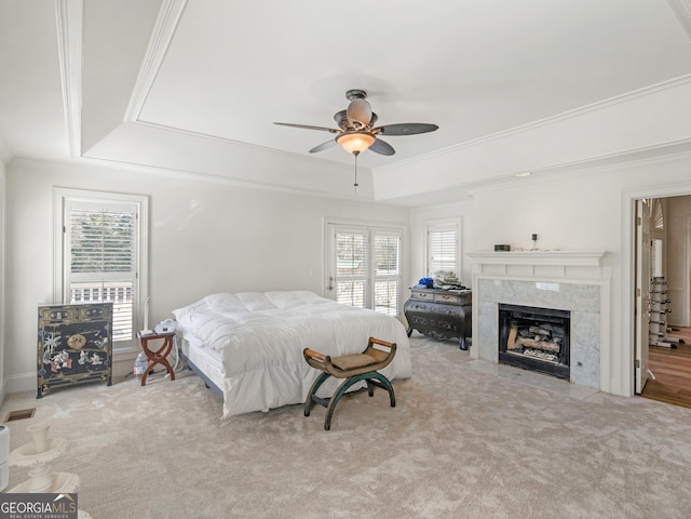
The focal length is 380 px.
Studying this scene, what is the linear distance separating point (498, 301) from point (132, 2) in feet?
16.0

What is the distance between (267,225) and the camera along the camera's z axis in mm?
5730

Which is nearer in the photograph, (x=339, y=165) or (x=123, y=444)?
(x=123, y=444)

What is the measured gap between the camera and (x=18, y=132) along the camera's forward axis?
126 inches

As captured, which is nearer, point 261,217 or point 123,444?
point 123,444

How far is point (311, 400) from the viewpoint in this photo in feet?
11.4

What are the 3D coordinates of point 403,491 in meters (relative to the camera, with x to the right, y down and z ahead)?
(0.36, 1.43, 2.32)

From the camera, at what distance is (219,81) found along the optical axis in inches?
122

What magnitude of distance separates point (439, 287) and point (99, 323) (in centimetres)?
476

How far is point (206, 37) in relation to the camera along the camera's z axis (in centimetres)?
250

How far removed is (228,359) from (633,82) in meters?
4.06

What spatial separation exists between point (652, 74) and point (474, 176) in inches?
81.2

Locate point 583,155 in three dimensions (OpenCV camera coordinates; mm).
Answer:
(2421, -1059, 3826)

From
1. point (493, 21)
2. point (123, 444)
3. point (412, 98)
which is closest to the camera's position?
point (493, 21)

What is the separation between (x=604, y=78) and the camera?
9.92ft

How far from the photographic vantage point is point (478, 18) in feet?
7.53

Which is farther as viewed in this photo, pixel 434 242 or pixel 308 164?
pixel 434 242

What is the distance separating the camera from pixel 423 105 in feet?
11.7

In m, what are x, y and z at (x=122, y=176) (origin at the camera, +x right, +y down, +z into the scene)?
(-2.72, -1.01, 4.58)

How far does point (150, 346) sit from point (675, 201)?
977cm

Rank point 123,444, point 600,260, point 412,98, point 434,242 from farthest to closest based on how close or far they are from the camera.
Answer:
point 434,242 > point 600,260 > point 412,98 > point 123,444

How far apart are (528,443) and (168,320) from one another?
409cm

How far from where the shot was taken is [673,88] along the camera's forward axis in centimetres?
311
